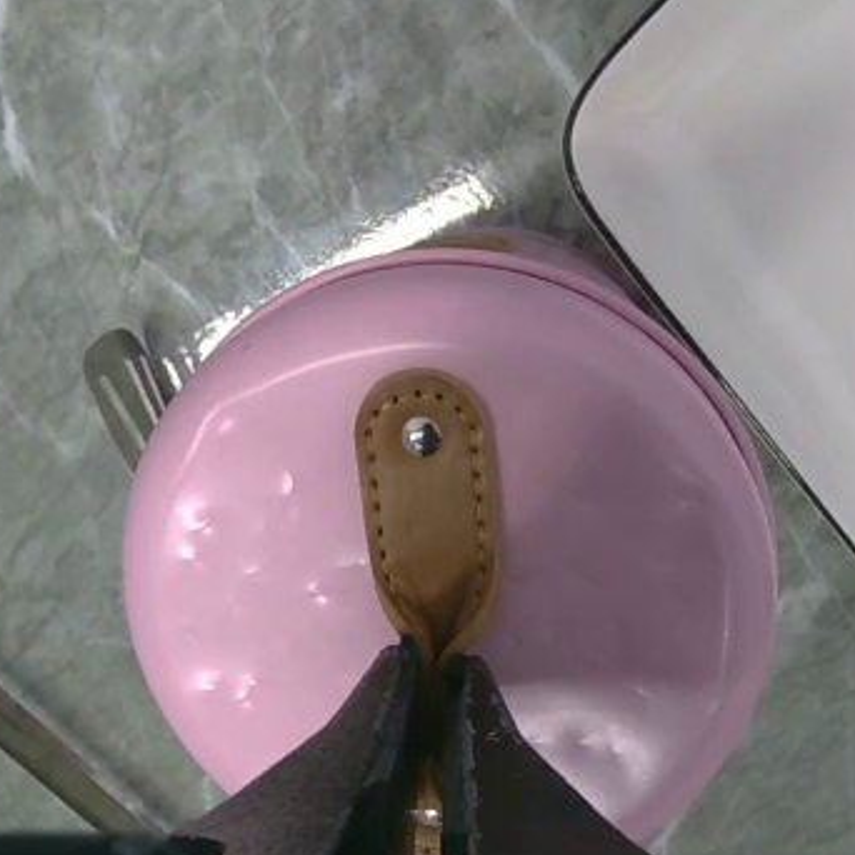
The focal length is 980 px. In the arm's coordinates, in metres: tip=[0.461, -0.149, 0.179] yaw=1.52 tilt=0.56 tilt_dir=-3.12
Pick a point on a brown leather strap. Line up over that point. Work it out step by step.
Brown leather strap: pixel (426, 513)
Spot straight below the gripper: (488, 443)
Gap right in the image ≈ -0.002 m
Gap up in the image ≈ 0.025 m, after correcting for the viewing angle (in raw pixels, the point is below the landing spot)
Image right, in the arm's axes = (cos(yaw), sin(yaw)) = (cos(1.52), sin(1.52)) = (0.051, 0.999)
Image up, in the arm's axes = (-sin(yaw), cos(yaw)) = (-0.999, 0.051)
Move = gap right × image right + gap up × image up = -0.002 × (0.051, 0.999) + 0.025 × (-0.999, 0.051) = (-0.025, -0.001) m
Target = tip + move = (0.461, -0.149) + (-0.025, -0.001) = (0.436, -0.150) m
Length of the move = √((-0.025)² + (-0.001)²) = 0.025 m
Lined up to begin with (within 0.02 m)? 0.025 ≥ 0.02, so no
